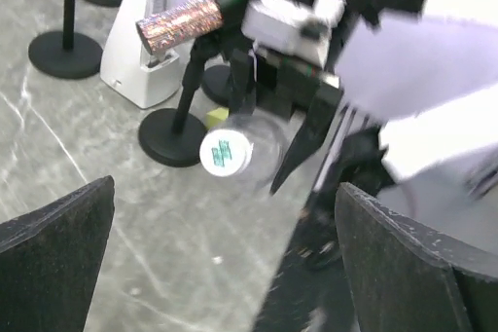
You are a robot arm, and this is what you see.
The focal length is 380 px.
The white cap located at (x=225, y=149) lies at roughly 24 centimeters from the camera.
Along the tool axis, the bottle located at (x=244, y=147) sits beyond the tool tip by 7 centimeters.
